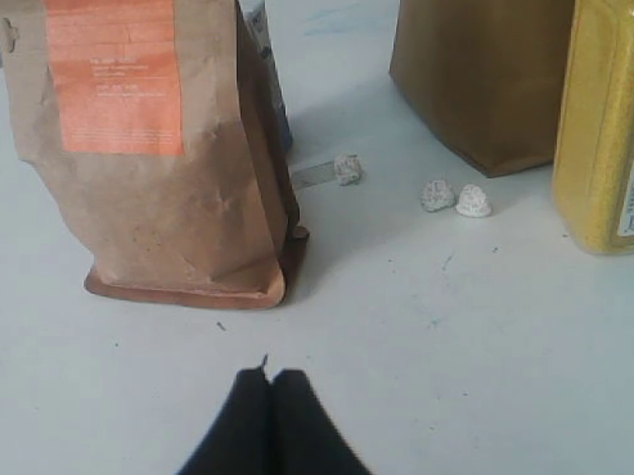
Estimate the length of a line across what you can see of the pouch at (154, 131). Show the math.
Real span ≈ 11.4 cm
Opposite edges: (31, 164), (270, 100)
Span in the image = sqrt((270 - 31)^2 + (164 - 100)^2) = 247 px
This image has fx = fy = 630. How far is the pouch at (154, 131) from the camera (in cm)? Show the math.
Depth = focal length * real span / span in the image = 630 * 11.4 / 247 = 29.1 cm
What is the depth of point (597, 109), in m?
0.272
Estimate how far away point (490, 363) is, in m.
0.276
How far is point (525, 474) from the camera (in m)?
0.236
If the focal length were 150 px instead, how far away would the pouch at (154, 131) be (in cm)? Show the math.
Depth = focal length * real span / span in the image = 150 * 11.4 / 247 = 6.9 cm
